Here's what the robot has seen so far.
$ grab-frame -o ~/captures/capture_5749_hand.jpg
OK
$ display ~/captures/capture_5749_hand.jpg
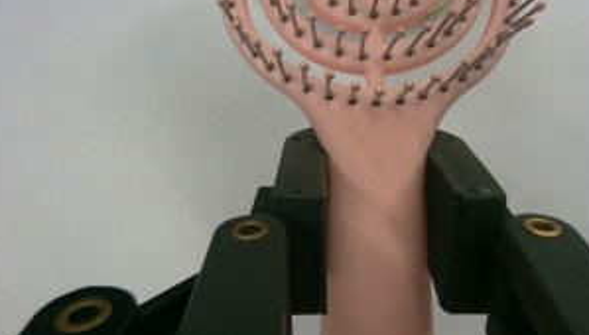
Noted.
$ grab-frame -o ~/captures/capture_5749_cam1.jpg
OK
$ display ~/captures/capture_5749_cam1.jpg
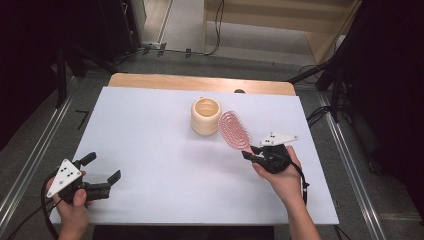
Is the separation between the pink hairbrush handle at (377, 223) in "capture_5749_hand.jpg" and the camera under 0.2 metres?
Yep
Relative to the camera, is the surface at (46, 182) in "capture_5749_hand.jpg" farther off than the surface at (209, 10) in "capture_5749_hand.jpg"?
Nope
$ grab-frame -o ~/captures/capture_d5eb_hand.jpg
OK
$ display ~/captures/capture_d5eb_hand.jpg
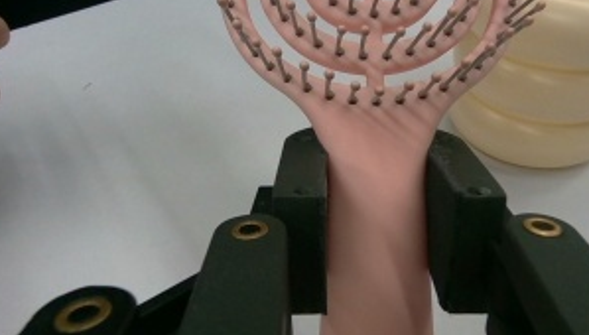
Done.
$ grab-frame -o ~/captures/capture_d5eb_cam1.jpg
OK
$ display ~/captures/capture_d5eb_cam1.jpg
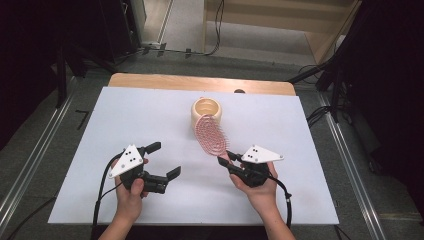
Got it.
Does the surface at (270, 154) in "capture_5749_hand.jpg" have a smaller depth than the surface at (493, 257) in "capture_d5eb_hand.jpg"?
Nope
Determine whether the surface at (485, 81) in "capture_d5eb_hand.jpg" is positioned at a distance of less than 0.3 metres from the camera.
Yep
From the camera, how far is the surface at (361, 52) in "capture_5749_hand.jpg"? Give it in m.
0.081
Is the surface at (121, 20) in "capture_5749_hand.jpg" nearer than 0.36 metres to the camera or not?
Yep
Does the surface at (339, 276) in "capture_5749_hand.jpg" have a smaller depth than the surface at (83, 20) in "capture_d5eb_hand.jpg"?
Yep
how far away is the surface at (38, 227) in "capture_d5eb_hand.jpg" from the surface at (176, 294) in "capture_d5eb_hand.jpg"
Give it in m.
0.220
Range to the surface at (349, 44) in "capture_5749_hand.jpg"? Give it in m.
0.081
